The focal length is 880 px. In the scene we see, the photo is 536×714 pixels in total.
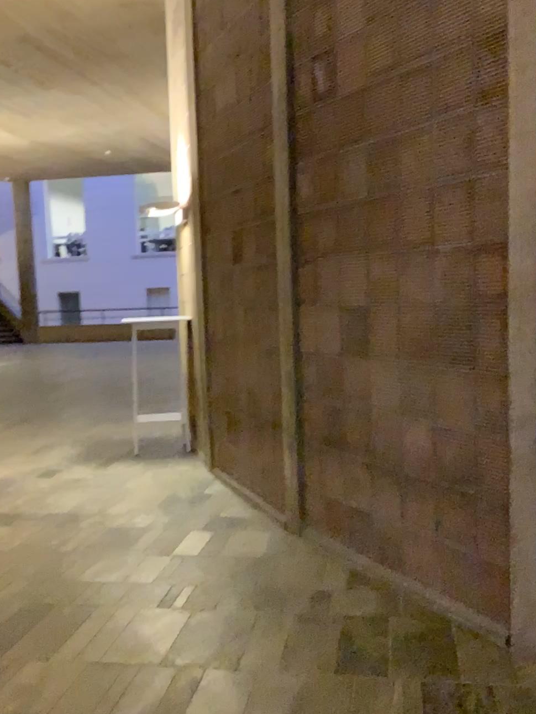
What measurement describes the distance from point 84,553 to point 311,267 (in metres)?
1.98

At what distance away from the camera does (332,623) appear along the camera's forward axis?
12.1 ft

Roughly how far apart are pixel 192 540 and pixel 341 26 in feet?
9.16

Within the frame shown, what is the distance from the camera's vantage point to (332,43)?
14.6 ft

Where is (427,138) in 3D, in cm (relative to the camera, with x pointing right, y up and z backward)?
(67, 91, -376)

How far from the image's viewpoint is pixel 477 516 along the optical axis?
361 centimetres

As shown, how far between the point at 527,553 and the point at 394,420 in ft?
3.33

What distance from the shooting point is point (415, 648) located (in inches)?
135

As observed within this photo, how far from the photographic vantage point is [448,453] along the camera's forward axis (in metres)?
3.76

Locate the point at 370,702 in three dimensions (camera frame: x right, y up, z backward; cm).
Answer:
(35, -117, -299)

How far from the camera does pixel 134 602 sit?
396cm

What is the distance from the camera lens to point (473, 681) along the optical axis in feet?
10.3

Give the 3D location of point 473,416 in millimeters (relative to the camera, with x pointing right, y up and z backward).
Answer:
(825, -240, -3597)

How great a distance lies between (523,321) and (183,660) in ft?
5.88

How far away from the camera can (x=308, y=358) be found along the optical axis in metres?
4.96

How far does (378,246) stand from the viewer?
4181 millimetres
